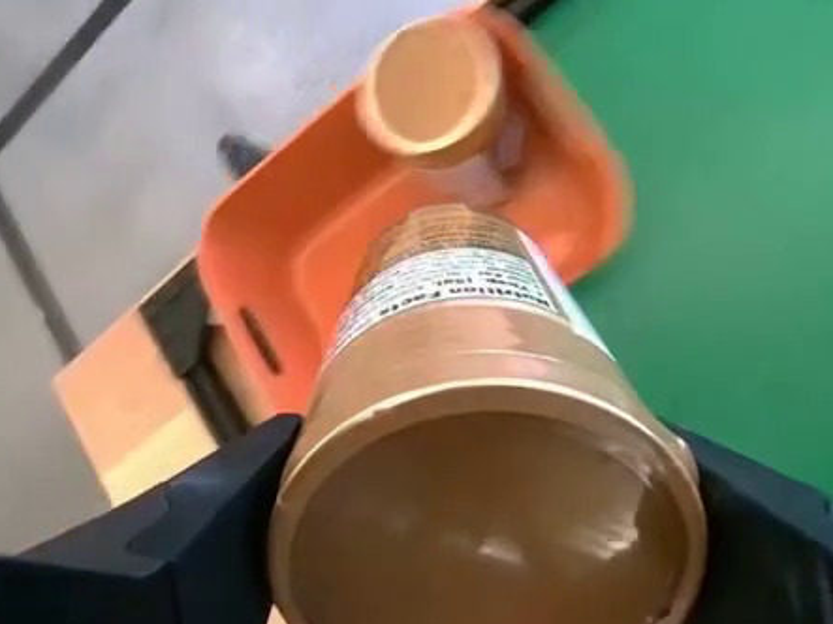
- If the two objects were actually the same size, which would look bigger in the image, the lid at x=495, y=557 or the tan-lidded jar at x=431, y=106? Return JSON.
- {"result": "the lid"}
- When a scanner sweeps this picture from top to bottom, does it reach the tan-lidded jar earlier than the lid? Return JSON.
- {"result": "yes"}
